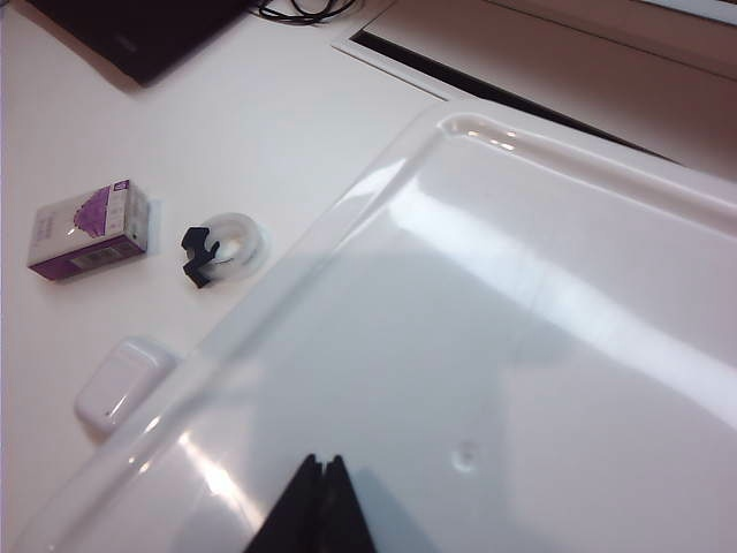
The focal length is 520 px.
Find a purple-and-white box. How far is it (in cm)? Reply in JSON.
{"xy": [96, 229], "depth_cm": 36.6}
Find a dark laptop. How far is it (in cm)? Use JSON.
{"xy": [142, 35], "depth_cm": 50.2}
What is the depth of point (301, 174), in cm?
38.3
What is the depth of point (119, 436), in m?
0.306
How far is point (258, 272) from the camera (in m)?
0.344
